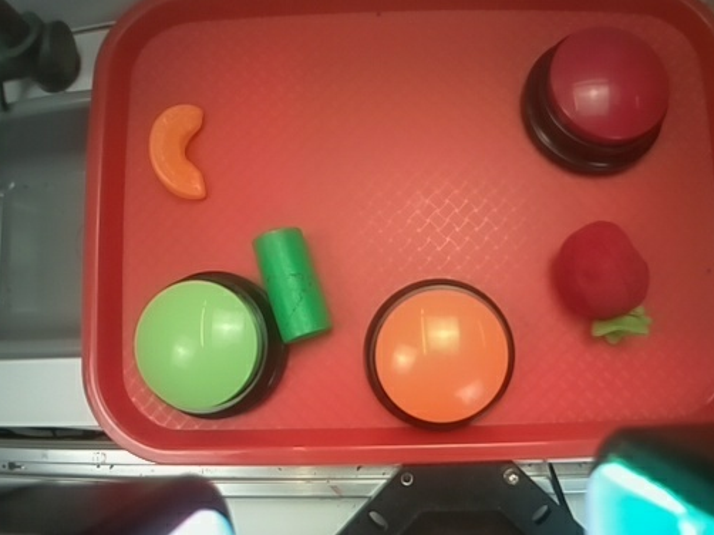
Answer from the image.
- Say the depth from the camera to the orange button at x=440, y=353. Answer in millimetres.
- 256 mm.
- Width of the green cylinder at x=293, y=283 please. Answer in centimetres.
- 3.0 cm.
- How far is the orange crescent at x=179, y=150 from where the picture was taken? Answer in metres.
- 0.288 m.
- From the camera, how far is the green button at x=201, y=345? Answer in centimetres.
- 24.7 cm.
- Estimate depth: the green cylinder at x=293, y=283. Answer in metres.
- 0.271 m.
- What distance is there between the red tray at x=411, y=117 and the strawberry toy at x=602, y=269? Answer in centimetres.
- 15.5 cm.
